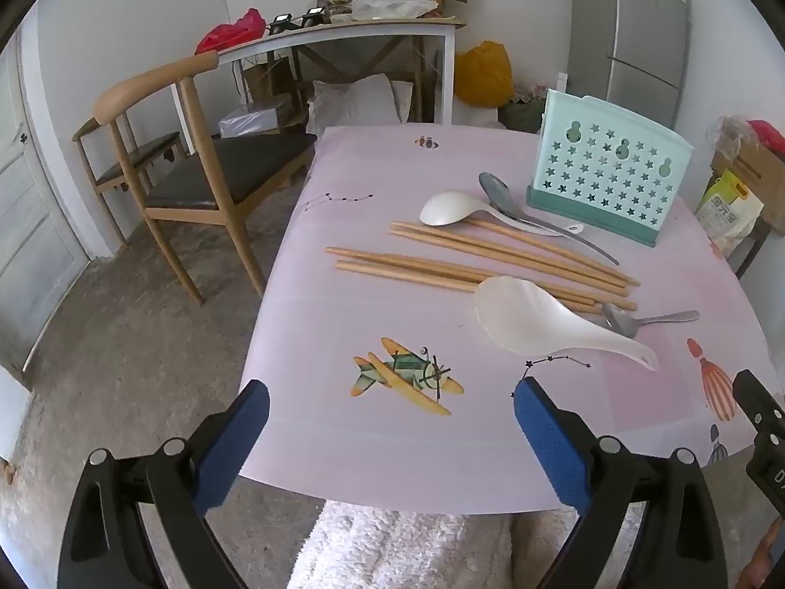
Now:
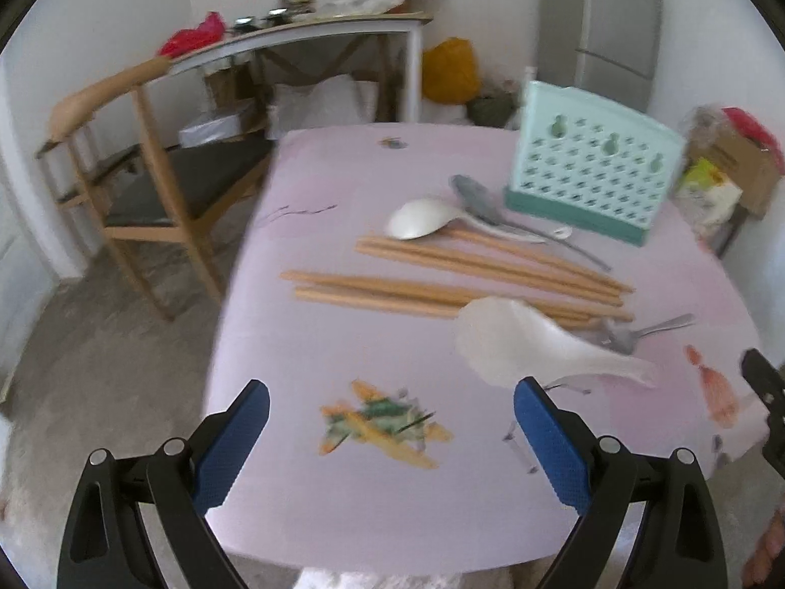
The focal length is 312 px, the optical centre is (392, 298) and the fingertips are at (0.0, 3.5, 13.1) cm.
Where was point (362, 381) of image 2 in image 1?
[389, 339]
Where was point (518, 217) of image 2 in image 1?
[537, 212]
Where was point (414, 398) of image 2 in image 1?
[433, 356]
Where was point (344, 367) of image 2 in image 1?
[375, 327]
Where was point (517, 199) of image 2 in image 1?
[537, 197]
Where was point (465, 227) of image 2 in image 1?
[488, 218]
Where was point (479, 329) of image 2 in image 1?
[494, 303]
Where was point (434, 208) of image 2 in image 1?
[461, 200]
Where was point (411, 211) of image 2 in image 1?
[440, 202]
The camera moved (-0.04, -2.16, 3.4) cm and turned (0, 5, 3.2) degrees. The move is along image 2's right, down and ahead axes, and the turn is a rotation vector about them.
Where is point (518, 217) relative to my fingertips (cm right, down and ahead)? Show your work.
Match in image 1: (537, 212)
Lens distortion: too large to triangulate
Estimated depth ≈ 31.1 cm
Right of the camera ≈ 13.6 cm
Down from the camera ≈ -8.8 cm
Offset = (right, down, depth) − fingertips = (13.6, -8.8, 31.1) − (0.0, 3.5, 13.1) = (13.6, -12.3, 18.0) cm
Between the fingers? no
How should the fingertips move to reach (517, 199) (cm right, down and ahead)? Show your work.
Match in image 1: (537, 197)
Lens distortion: too large to triangulate
Estimated depth ≈ 31.1 cm
Right of the camera ≈ 13.6 cm
Down from the camera ≈ -10.8 cm
Offset = (right, down, depth) − fingertips = (13.6, -10.8, 31.1) − (0.0, 3.5, 13.1) = (13.6, -14.3, 18.0) cm
Between the fingers? no
